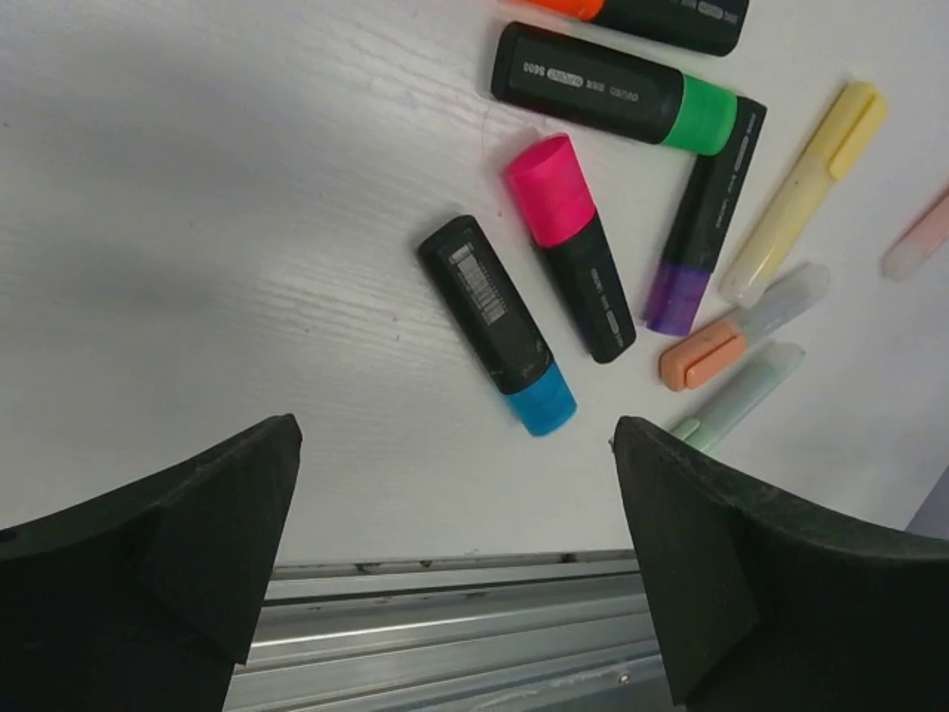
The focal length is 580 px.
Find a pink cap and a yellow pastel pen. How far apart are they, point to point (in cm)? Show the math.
Pink cap: at (544, 177), depth ≈ 19.9 cm
Yellow pastel pen: at (854, 119), depth ≈ 27.1 cm
Gap across the image ≈ 16.3 cm
Depth gap = 27.1 - 19.9 = 7.2 cm
Distance = √(gap across the image² + depth gap²) = √(16.3² + 7.2²) = 17.8 cm
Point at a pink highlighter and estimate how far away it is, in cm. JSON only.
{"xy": [921, 244], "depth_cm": 35.6}
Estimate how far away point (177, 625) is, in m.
0.09
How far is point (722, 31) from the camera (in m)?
0.21
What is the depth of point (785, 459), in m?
0.41
